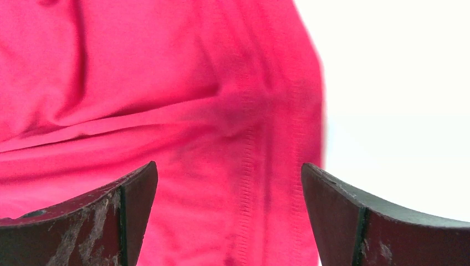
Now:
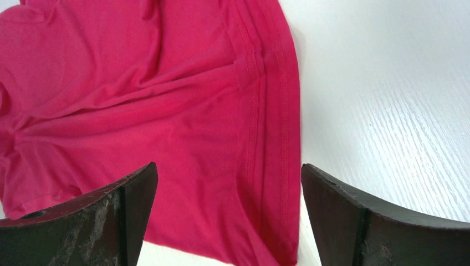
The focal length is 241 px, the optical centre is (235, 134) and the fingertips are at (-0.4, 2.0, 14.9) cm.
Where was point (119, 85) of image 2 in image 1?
[20, 122]
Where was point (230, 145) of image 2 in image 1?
[215, 212]
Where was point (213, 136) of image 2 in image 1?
[187, 199]
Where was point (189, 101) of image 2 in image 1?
[145, 146]
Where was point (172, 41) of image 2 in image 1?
[101, 48]
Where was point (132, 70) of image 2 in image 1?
[38, 97]
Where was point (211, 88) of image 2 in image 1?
[180, 131]
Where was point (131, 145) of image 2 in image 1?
[50, 200]
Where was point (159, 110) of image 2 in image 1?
[95, 156]
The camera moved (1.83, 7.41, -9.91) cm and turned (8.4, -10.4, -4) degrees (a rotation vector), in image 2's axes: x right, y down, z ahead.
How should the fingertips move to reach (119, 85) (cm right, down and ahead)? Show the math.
In image 1: (20, 122)
Lens distortion: small
With the camera's turn undone = (20, 122) rotated by (-8.4, 10.4, 4) degrees = (88, 145)
Parallax in y = 145 − 85 = 60 px
Pixels from centre = 145 − 134 = 11 px
Depth = (focal length × move down − pixels from centre × move ahead) / parallax = (241 × 7.41 − 11 × (-9.91)) / 60 = (1785.81 − (-109.01)) / 60 = 1894.82 / 60 = 31.6 cm
Right of the camera ≈ -15.4 cm
Down from the camera ≈ -6.5 cm
Offset = (right, down, depth) − fingertips = (-15.4, -6.5, 31.6) − (-0.4, 2.0, 14.9) = (-15.0, -8.5, 16.7) cm
Between the fingers? no
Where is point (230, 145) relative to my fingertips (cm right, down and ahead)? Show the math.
In image 1: (215, 212)
Lens distortion: small
With the camera's turn undone = (215, 212) rotated by (-8.4, 10.4, 4) degrees = (252, 253)
Parallax in y = 253 − 145 = 108 px
Pixels from centre = 253 − 134 = 119 px
Depth = (focal length × move down − pixels from centre × move ahead) / parallax = (241 × 7.41 − 119 × (-9.91)) / 108 = (1785.81 − (-1179.29)) / 108 = 2965.1 / 108 = 27.5 cm
Right of the camera = (x − centre x) × depth / focal length = (230 − 235) × 27.5 / 241 = -0.6 cm
Down from the camera = (y − centre y) × depth / focal length = (145 − 134) × 27.5 / 241 = 1.3 cm
Offset = (right, down, depth) − fingertips = (-0.6, 1.3, 27.5) − (-0.4, 2.0, 14.9) = (-0.2, -0.7, 12.6) cm
Between the fingers? no
